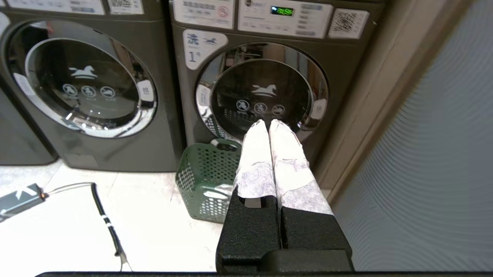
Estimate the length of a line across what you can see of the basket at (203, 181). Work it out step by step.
Physical size: about 40.0 cm
Endpoints: (196, 218), (213, 140)
Size in the image = sqrt((213 - 196)^2 + (218 - 140)^2) = 80 px
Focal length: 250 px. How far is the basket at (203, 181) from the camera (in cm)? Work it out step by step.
Distance = focal length * physical size / size in the image = 250 * 40.0 / 80 = 125.0 cm
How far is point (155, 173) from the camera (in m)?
1.423
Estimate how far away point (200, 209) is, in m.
1.174
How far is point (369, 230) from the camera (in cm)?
68.6
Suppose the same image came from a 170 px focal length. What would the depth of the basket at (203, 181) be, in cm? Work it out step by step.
Distance = focal length * physical size / size in the image = 170 * 40.0 / 80 = 85.0 cm
